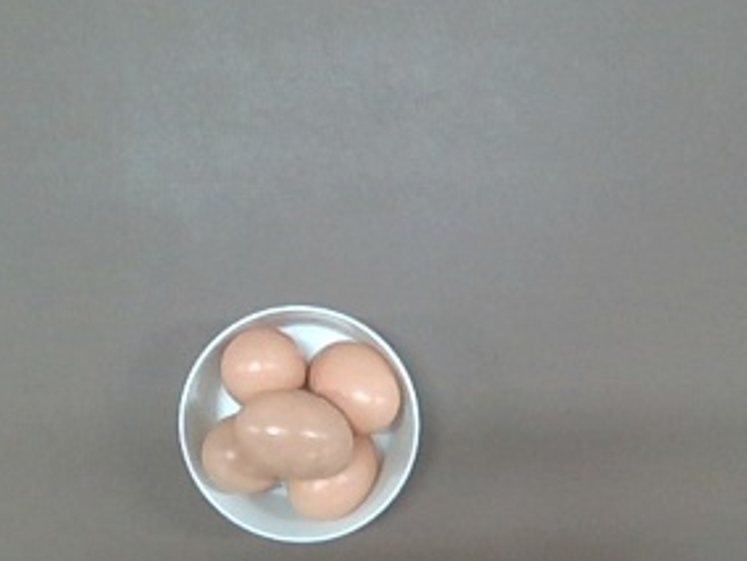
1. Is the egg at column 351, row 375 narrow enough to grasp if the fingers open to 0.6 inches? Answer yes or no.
No
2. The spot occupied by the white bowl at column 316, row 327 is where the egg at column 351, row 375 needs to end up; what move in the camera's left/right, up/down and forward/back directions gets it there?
Left: 0.7 inches; up: 1.0 inches; forward: 1.0 inches
